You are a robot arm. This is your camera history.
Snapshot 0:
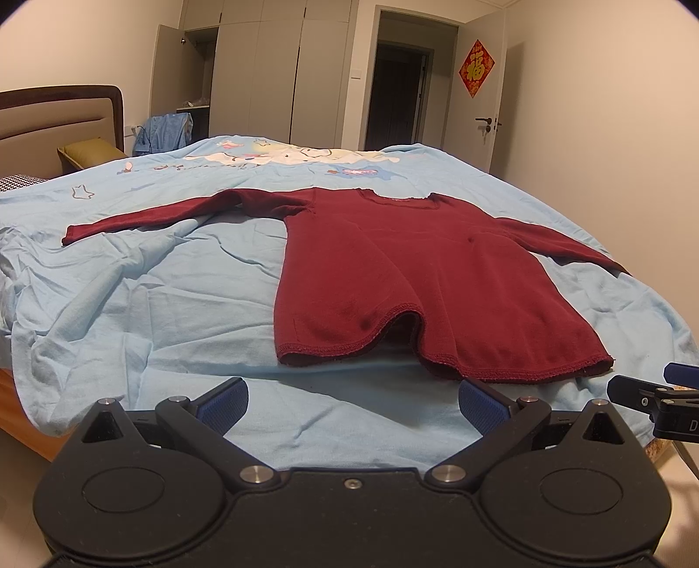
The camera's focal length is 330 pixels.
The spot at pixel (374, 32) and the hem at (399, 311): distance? ~3.204 m.
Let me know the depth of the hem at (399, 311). ~0.250 m.
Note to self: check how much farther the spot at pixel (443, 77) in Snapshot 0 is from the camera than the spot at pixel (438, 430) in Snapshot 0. ~3.186 m.
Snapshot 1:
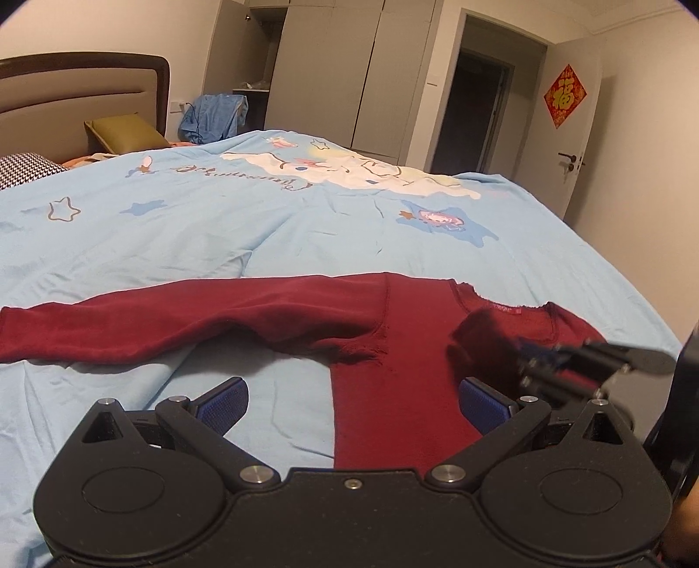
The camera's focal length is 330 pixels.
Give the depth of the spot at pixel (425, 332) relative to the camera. ~0.348 m.
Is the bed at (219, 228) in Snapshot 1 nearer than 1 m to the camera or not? Yep.
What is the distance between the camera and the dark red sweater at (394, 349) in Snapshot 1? ~0.312 m.
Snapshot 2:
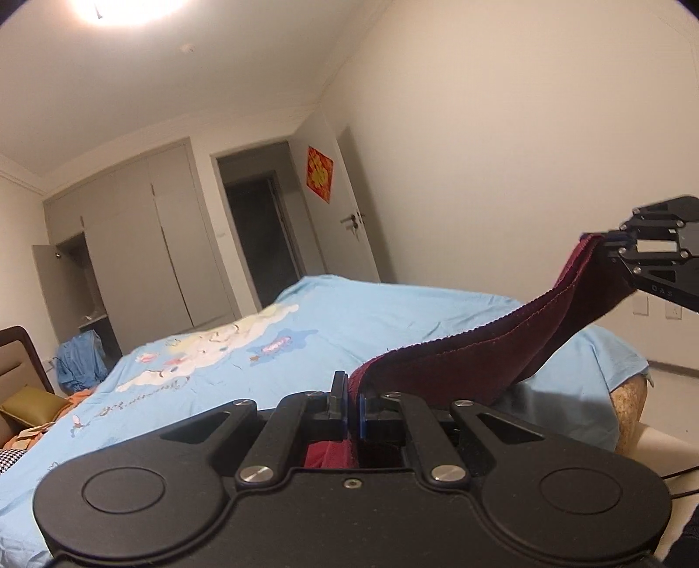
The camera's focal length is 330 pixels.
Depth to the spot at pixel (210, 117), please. ~2.736 m.
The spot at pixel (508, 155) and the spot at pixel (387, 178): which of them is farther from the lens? The spot at pixel (387, 178).
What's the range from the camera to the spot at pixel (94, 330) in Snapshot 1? ~0.233 m.
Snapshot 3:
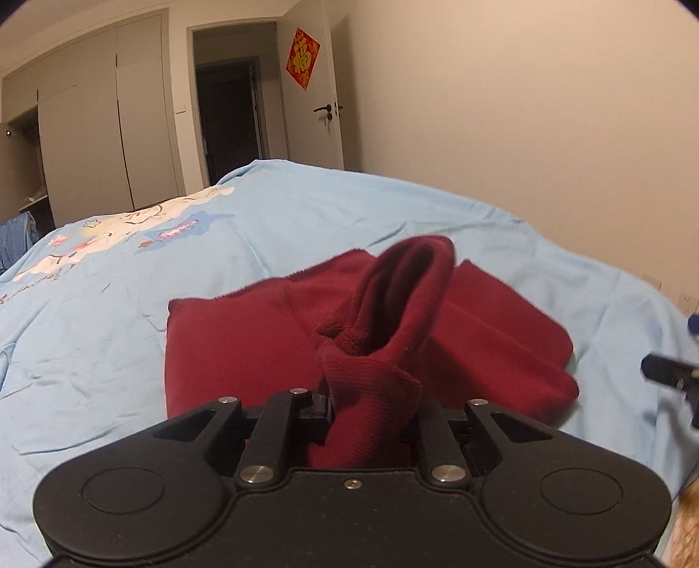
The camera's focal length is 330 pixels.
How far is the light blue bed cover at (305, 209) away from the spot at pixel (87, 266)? ~0.571 m.
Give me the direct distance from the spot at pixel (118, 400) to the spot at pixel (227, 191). ~1.021 m.
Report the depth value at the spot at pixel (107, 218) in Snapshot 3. ~1.224 m.
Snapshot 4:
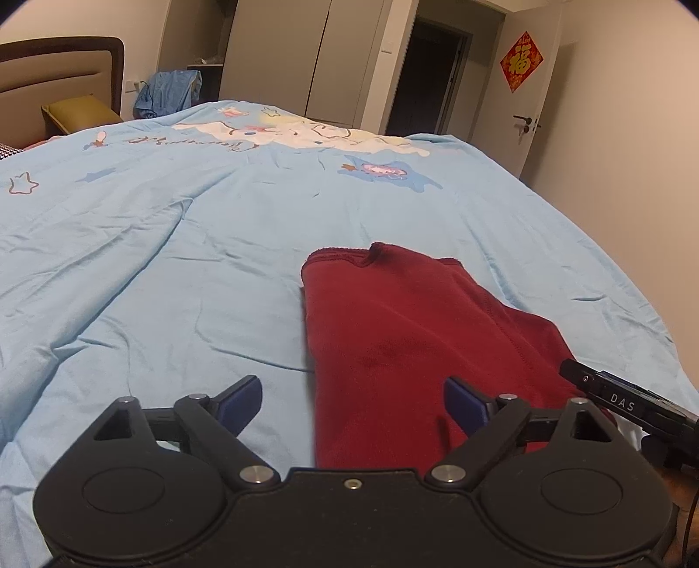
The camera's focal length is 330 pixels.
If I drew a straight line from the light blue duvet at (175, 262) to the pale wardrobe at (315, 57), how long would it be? ~2.628 m.
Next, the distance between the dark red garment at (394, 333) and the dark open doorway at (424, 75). ~4.363 m.
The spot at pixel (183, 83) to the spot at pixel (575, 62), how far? ~3.002 m.
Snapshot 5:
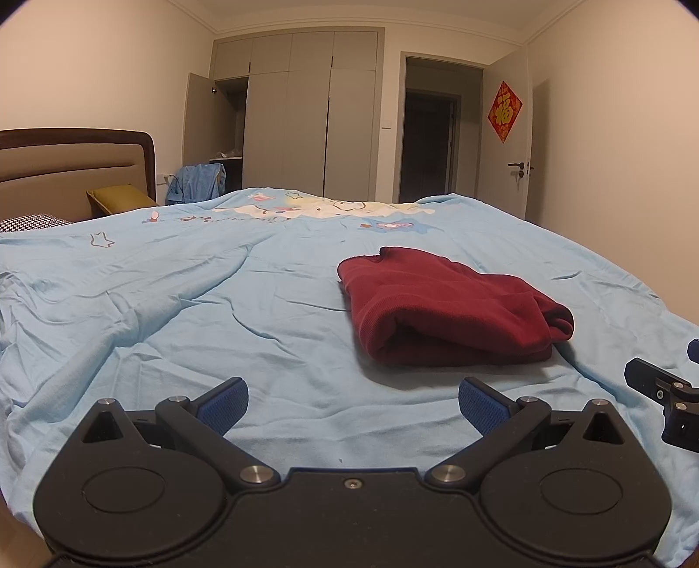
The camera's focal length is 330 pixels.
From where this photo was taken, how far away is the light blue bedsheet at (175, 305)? ~0.318 m.
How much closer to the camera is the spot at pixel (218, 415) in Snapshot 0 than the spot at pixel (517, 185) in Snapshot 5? 2.052 m.
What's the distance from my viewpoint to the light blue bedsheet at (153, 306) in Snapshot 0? ~0.273 m.
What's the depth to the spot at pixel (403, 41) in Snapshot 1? ~2.042 m.
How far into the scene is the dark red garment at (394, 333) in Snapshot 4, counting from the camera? ~0.227 m.
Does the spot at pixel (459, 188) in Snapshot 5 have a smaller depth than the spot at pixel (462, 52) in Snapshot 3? Nope.
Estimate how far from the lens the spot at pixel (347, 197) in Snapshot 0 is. ~0.634 m.
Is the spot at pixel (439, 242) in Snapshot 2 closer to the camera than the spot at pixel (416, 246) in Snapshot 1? Nope.
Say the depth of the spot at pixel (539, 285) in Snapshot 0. ~0.356 m.
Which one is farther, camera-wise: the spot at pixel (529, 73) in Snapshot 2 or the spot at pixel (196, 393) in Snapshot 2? The spot at pixel (529, 73) in Snapshot 2.
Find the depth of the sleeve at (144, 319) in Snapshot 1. ~0.262 m.
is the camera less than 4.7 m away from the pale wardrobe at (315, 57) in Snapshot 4 Yep.
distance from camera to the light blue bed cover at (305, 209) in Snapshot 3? ~0.662 m.
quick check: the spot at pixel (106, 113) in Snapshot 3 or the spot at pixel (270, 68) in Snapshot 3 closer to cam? The spot at pixel (106, 113) in Snapshot 3.
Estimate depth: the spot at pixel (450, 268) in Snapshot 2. ~2.352 m.
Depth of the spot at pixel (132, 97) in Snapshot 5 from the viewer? ~1.618 m.
